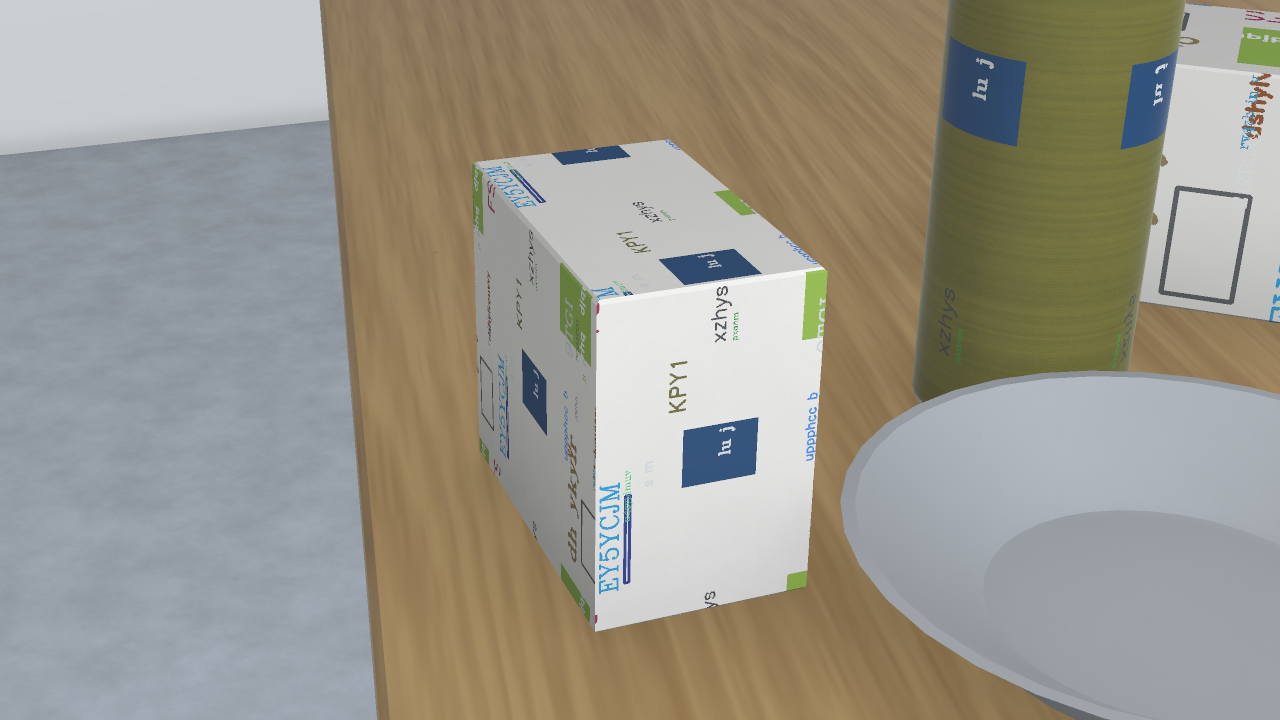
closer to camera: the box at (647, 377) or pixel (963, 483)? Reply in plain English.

The box at (647, 377) is closest.

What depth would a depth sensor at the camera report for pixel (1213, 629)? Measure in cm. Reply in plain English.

Depth: 36.4 centimeters.

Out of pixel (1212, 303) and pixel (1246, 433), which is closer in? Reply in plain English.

It's pixel (1246, 433).

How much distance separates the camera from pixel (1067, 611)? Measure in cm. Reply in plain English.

Roughly 36.9 centimeters from the viewpoint.

